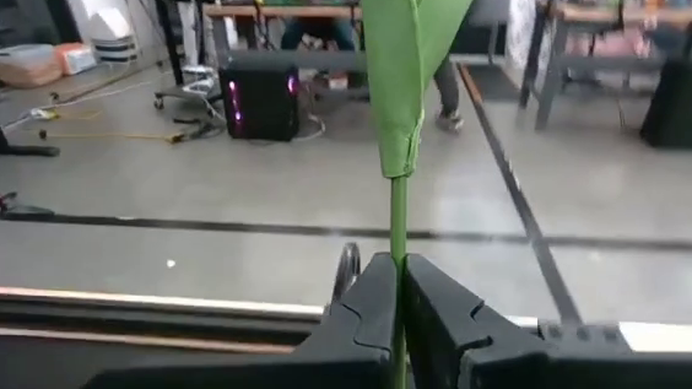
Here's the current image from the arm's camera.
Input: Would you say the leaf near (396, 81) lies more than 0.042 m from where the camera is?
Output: Yep.
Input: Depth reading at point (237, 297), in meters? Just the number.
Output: 1.54
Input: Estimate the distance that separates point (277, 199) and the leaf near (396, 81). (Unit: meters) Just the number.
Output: 2.11
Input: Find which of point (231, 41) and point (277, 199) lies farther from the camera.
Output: point (231, 41)
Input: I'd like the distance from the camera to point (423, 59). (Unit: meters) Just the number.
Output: 0.10
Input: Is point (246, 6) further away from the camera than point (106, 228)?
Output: Yep.
